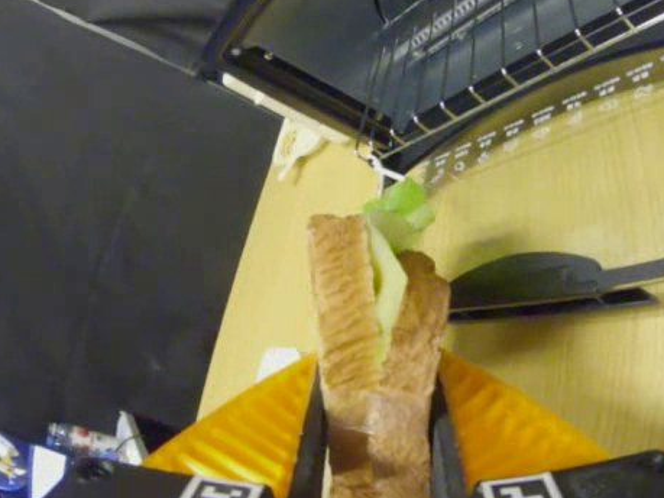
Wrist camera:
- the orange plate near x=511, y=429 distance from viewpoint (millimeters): 99
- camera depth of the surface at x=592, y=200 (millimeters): 217
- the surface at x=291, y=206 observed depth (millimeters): 583
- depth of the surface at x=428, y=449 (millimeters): 108
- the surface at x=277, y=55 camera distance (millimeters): 269
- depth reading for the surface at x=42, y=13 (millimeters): 829
